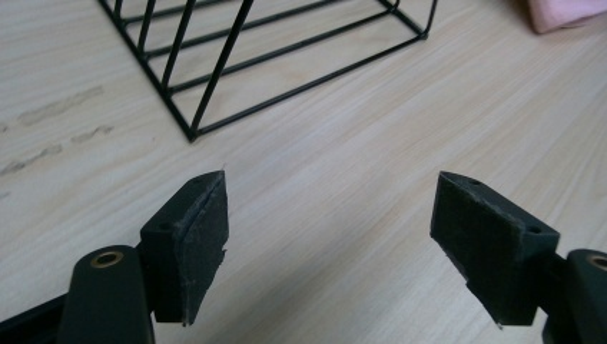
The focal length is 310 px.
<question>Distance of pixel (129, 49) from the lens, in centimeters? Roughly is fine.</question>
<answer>Close to 18 centimeters.</answer>
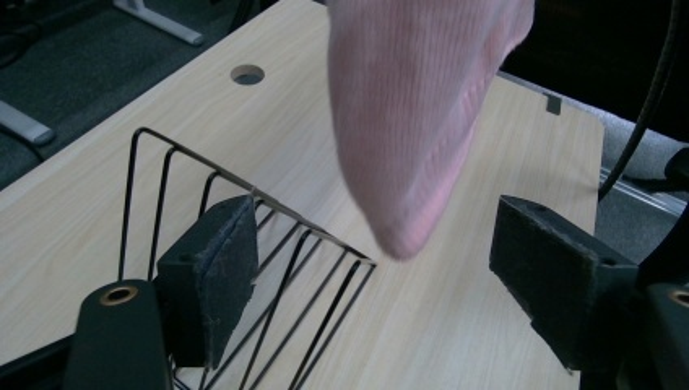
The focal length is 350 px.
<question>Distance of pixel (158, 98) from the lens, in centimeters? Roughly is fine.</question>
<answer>Close to 48 centimeters.</answer>
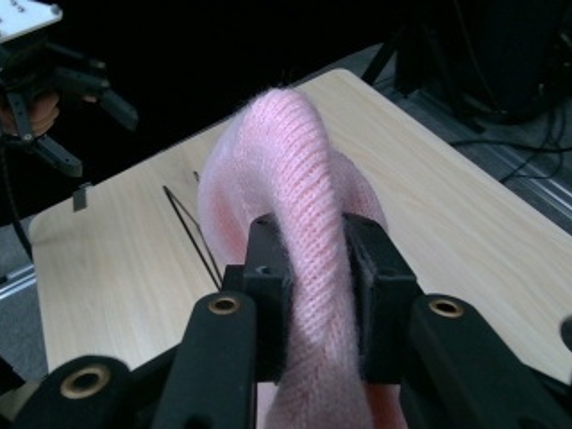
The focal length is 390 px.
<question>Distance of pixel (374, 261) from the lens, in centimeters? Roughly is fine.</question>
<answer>Close to 8 centimeters.</answer>
